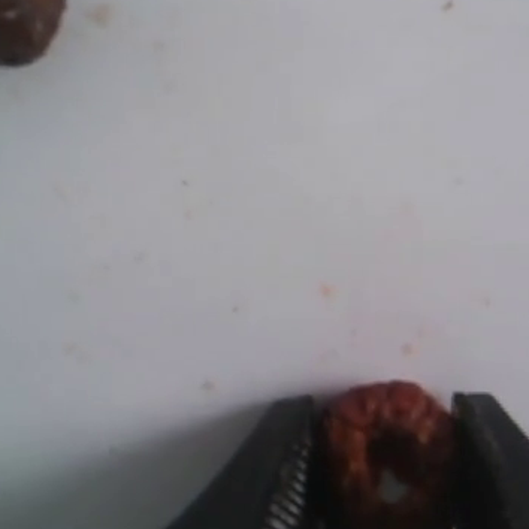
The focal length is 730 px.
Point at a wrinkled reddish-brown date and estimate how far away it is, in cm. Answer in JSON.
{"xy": [386, 434], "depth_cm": 10.6}
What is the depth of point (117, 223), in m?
0.109
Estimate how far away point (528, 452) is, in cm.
9.5
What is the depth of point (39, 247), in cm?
10.8
